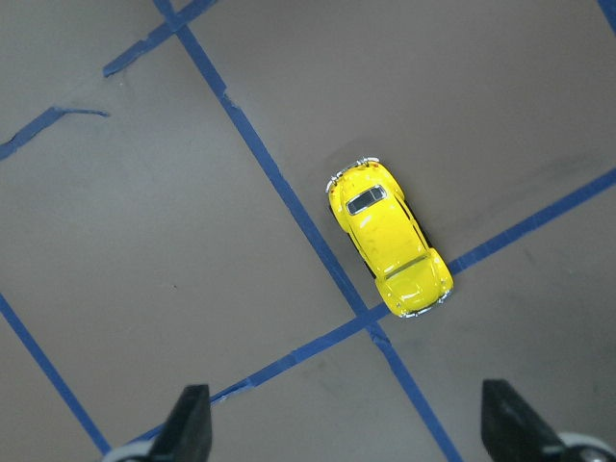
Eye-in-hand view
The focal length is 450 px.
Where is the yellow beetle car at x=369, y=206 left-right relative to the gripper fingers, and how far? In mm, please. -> Around 25 millimetres to the right.
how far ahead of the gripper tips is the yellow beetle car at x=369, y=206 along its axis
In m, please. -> Around 0.127 metres to go.
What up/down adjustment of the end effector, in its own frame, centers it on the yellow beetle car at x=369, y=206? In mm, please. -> You'd move 59 millimetres up.
